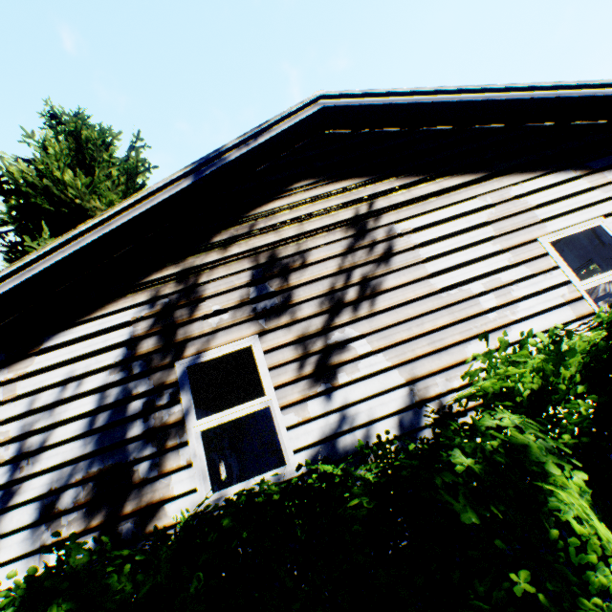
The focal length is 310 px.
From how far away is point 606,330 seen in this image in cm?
185

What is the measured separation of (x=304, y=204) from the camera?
458 cm

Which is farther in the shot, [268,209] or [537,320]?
[268,209]

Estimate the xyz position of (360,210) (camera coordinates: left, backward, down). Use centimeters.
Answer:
(-81, -449, -140)

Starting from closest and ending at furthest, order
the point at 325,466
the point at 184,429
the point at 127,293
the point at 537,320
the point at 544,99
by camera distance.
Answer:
1. the point at 325,466
2. the point at 184,429
3. the point at 537,320
4. the point at 127,293
5. the point at 544,99

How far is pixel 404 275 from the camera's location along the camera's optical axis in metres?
4.04

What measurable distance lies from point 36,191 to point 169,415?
12.8 m

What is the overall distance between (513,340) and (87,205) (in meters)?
14.2

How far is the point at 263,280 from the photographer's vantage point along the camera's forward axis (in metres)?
4.10

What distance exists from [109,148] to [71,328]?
1398 cm

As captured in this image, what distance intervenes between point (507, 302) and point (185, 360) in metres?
4.04

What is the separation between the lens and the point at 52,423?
348 centimetres

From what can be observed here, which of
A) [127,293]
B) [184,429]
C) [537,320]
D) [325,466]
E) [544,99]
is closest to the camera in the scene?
[325,466]

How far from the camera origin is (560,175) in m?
4.60

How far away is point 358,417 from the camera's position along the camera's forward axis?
11.1ft

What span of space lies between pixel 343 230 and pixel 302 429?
269 cm

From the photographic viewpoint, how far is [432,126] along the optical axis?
5.09 m

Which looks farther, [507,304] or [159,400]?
[507,304]

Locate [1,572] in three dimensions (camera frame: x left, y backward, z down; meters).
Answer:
(2.94, -2.95, 2.57)

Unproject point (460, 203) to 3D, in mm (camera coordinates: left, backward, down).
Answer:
(-2257, -4473, -1503)

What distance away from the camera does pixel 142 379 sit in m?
3.64

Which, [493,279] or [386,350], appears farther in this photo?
[493,279]

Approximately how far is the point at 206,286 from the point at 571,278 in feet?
15.5
